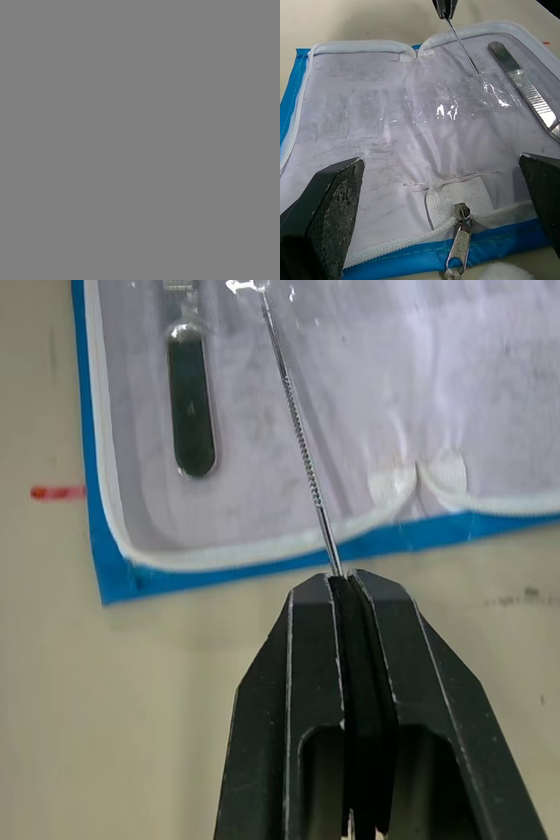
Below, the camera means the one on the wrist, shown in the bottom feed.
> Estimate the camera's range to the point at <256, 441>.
12.9 centimeters.
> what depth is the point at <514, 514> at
12.6 centimeters.
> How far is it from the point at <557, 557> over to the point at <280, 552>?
7.8 centimeters.
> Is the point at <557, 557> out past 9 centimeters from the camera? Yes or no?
Yes.
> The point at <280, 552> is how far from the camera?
12.0 centimeters.
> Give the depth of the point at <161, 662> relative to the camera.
12.0 centimeters.
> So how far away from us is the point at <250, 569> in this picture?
12.4 centimeters.
